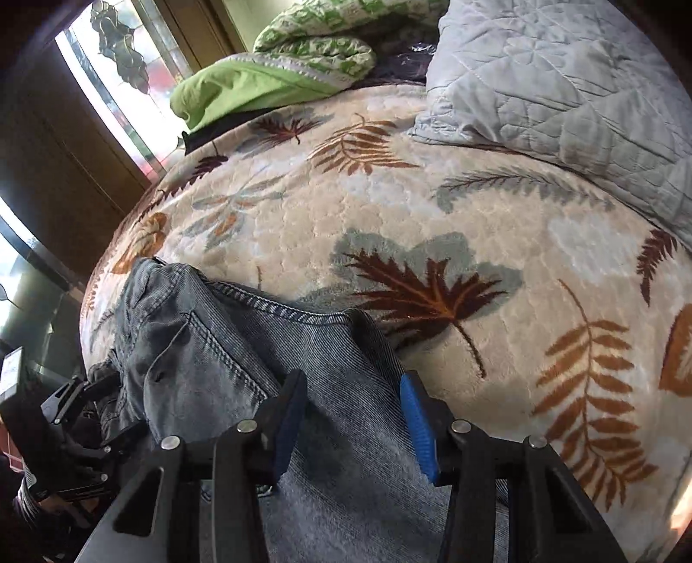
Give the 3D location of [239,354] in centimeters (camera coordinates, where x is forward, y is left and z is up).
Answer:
(15.9, 7.1, -3.2)

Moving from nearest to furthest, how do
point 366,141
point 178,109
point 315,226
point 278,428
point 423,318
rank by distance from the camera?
point 278,428 < point 423,318 < point 315,226 < point 366,141 < point 178,109

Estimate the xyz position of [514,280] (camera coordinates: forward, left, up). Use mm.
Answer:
(174, -125, 18)

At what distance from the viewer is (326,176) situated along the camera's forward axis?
0.909 feet

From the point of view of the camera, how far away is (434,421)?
8.0cm

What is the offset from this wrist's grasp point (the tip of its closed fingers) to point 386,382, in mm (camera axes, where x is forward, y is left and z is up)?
(5, -17, -4)

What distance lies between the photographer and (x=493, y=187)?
0.727ft

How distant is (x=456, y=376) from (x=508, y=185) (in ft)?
0.669

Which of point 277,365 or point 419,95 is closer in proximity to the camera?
point 277,365

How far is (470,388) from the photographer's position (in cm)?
14.8

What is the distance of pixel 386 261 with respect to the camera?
0.678ft

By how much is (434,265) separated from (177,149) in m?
1.003

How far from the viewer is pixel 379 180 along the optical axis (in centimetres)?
25.6

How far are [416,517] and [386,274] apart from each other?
16.9 centimetres

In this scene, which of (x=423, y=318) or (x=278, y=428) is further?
(x=423, y=318)

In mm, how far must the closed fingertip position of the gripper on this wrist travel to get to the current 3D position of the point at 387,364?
22

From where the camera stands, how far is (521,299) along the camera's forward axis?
16.6cm

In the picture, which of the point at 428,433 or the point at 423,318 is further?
the point at 423,318

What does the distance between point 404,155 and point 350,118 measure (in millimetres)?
144

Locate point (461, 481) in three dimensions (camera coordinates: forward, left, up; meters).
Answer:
(0.053, -0.028, -0.045)

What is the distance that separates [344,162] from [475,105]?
0.571 ft

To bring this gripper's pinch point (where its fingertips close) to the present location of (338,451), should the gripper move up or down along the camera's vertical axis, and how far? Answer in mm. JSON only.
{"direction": "down", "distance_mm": 44}

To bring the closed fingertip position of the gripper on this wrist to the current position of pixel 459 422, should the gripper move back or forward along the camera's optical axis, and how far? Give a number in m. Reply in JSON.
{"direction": "back", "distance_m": 0.053}

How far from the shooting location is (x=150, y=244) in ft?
1.020

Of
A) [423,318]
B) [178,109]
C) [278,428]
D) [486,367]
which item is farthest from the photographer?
[178,109]

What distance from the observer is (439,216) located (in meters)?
0.218

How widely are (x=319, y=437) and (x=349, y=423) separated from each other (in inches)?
0.78
